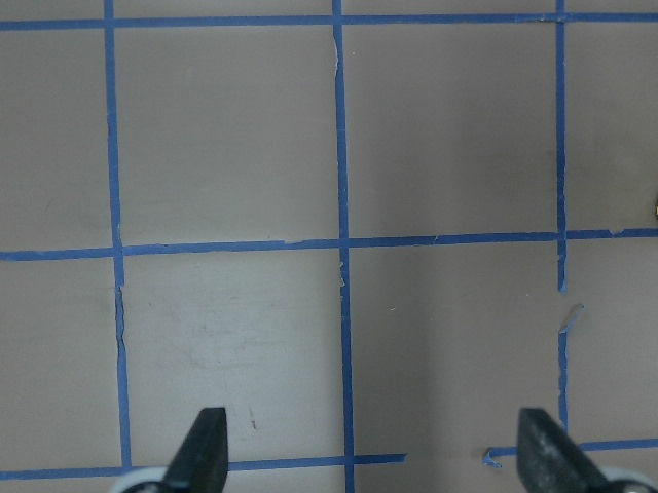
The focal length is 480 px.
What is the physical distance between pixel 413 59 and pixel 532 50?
130 millimetres

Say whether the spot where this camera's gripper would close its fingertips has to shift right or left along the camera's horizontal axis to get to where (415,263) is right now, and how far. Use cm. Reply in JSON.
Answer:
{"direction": "right", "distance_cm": 7.9}

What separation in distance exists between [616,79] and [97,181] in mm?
571

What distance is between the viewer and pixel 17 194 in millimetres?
499

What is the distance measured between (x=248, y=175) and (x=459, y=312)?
273 millimetres

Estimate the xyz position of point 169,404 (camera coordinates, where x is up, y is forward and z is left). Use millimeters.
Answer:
(-168, 514, 175)

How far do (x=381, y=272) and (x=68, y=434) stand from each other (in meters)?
0.380

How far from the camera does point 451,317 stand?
0.523 m

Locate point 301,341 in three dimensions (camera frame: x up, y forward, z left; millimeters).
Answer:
(-101, 518, 33)

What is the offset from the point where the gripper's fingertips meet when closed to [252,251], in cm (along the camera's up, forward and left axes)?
(5.5, 35.1, 9.8)

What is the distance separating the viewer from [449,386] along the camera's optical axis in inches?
20.71

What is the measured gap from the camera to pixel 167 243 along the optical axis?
0.508 meters

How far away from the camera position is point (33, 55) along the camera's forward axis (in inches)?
19.46

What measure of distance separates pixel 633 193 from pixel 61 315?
2.085ft

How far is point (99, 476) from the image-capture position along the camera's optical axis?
51.4 centimetres

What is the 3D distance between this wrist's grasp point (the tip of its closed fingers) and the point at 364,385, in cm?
37.4

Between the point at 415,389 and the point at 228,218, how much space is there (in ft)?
0.908

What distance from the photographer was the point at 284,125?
0.508 metres

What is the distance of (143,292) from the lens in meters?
0.508

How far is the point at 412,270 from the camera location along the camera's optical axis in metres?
0.520

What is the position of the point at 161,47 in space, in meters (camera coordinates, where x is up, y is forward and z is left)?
(0.211, 0.500, 0.178)

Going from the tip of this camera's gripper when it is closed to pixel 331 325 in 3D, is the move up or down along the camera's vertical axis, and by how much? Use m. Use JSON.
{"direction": "down", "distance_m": 0.026}
